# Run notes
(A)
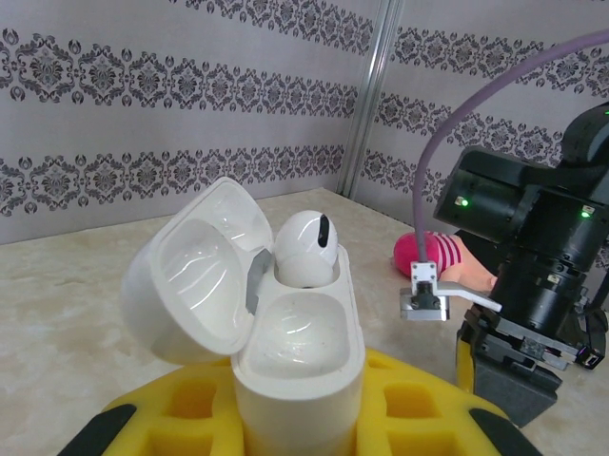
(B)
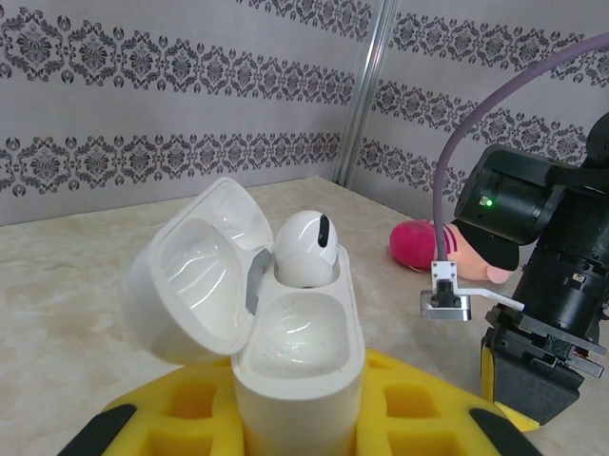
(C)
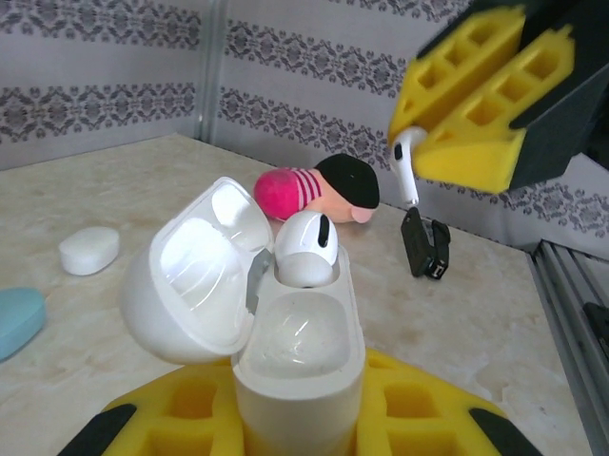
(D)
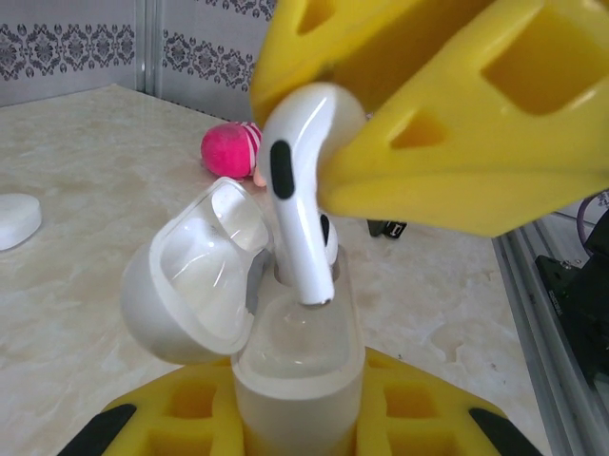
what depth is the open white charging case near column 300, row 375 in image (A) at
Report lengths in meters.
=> 0.057
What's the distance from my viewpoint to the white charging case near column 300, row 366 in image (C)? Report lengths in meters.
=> 0.058
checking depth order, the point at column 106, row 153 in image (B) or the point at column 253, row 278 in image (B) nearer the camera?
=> point at column 253, row 278 in image (B)
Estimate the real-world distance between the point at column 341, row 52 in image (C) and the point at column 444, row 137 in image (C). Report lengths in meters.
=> 0.628
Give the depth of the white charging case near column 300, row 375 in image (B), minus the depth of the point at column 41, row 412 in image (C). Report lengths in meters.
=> -0.173
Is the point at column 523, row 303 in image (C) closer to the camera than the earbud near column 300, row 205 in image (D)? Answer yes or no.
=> No
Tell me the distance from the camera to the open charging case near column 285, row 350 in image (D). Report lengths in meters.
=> 0.060
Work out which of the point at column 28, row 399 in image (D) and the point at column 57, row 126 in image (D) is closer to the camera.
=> point at column 28, row 399 in image (D)
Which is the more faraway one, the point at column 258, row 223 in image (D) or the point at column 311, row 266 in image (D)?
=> point at column 258, row 223 in image (D)
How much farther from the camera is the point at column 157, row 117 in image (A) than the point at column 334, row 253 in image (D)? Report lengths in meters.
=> 0.439
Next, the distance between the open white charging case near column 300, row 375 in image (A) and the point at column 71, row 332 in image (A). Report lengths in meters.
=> 0.358
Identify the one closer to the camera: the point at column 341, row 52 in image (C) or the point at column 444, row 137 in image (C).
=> point at column 444, row 137 in image (C)
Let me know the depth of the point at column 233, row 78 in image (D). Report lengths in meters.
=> 0.731
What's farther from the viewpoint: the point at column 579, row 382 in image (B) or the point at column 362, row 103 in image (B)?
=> point at column 362, row 103 in image (B)
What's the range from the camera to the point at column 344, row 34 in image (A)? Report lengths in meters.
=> 0.747
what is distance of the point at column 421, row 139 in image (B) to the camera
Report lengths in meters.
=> 0.804
